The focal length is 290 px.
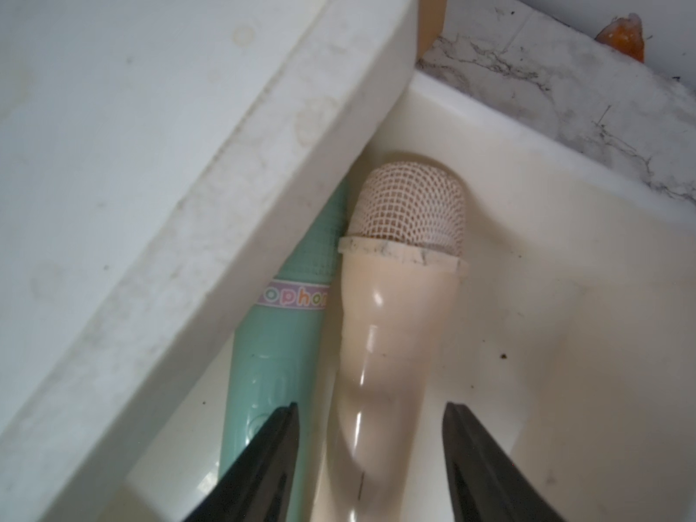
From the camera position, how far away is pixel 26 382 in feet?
0.218

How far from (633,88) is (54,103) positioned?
0.443 meters

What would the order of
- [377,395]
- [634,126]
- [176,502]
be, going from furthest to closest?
[634,126] → [176,502] → [377,395]

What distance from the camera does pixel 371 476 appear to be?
97 mm

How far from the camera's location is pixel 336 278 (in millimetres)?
128

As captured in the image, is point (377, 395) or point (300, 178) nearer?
point (300, 178)

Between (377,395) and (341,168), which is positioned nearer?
(341,168)

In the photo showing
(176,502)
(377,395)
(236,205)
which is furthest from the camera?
(176,502)

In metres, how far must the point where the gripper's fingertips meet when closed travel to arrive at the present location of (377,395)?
0.010

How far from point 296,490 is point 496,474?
0.255 ft

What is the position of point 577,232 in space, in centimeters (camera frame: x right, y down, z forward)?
(8.0, -0.9, 9.7)

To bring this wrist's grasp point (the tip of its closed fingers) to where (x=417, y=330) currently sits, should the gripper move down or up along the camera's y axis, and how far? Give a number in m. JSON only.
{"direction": "up", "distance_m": 0.028}

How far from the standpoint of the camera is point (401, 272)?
94 mm

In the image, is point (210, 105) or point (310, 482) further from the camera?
point (310, 482)

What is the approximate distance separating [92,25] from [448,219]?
0.112m

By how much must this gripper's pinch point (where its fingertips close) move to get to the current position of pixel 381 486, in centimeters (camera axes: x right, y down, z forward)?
(0.6, 2.0, 0.2)

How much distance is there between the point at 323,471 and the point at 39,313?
92mm

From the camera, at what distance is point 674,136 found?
10.70 inches

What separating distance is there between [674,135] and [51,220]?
454 mm

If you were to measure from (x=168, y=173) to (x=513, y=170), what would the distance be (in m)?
0.094

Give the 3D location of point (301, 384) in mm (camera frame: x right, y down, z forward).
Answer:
(-17, 43, 110)

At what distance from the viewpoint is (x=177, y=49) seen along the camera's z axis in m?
0.073

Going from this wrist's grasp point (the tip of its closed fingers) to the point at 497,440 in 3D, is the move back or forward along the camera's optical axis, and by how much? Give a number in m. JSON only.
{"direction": "forward", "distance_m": 0.036}

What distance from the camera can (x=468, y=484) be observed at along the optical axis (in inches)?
3.14

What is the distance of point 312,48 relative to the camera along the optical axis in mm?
61

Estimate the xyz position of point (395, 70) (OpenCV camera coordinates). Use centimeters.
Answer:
(1.2, -4.2, 6.9)

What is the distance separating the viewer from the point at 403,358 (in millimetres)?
99
